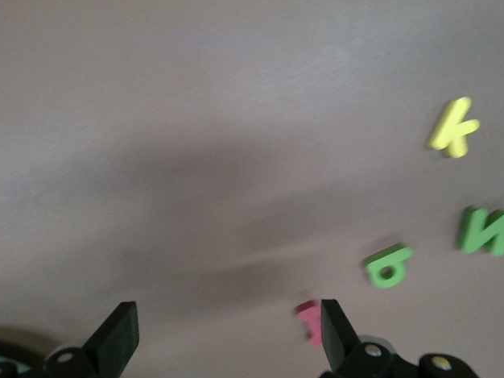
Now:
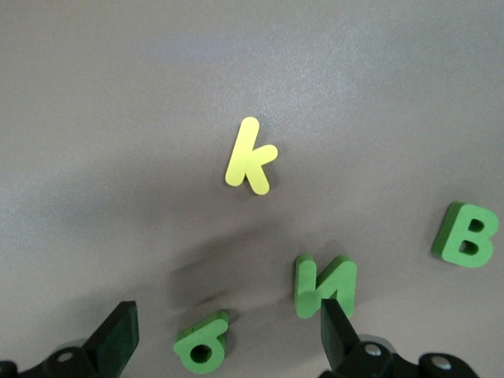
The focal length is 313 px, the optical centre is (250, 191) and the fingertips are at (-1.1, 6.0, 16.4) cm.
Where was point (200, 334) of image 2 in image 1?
[389, 257]
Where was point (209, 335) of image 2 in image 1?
[396, 259]
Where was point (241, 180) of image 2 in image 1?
[445, 145]
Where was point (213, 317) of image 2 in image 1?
[399, 246]
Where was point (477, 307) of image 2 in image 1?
out of view
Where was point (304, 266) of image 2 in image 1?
[479, 212]
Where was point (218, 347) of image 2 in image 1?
[401, 268]
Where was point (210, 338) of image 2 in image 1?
[397, 261]
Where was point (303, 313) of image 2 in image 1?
[470, 248]
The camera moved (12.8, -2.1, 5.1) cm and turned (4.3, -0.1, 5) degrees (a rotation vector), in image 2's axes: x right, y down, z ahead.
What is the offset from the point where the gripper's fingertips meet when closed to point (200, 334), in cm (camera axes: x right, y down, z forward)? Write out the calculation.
Same point in image 1: (389, 257)
Lens distortion: small
Without the rotation = (389, 257) rotated by (-4.3, 0.1, -5) degrees = (398, 269)
Parallax in x = 398 - 200 = 198 px
Pixels from centre = 398 - 250 = 148 px
Depth = (focal length * move right - pixels from centre * move ahead) / parallax = (313 * 12.8 - 148 * 5.1) / 198 = (4006.4 - 754.8) / 198 = 3251.6 / 198 = 16.4 cm
Right of the camera = (x - centre x) * depth / focal length = (200 - 250) * 16.4 / 313 = -2.6 cm
Down from the camera = (y - centre y) * depth / focal length = (334 - 191) * 16.4 / 313 = 7.5 cm
Offset = (right, down, depth) - fingertips = (-2.6, 7.5, 16.4) - (-1.1, 6.0, 16.4) = (-1.5, 1.5, 0.0) cm
Between the fingers? maybe
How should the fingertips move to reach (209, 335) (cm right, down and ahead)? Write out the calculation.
Same point in image 1: (396, 259)
Lens distortion: small
Without the rotation = (396, 259) rotated by (-4.3, 0.1, -5) degrees = (406, 271)
Parallax in x = 406 - 209 = 197 px
Pixels from centre = 406 - 250 = 156 px
Depth = (focal length * move right - pixels from centre * move ahead) / parallax = (313 * 12.8 - 156 * 5.1) / 197 = (4006.4 - 795.6) / 197 = 3210.8 / 197 = 16.3 cm
Right of the camera = (x - centre x) * depth / focal length = (209 - 250) * 16.3 / 313 = -2.1 cm
Down from the camera = (y - centre y) * depth / focal length = (335 - 191) * 16.3 / 313 = 7.5 cm
Offset = (right, down, depth) - fingertips = (-2.1, 7.5, 16.3) - (-1.1, 6.0, 16.4) = (-1.0, 1.5, -0.1) cm
Between the fingers? maybe
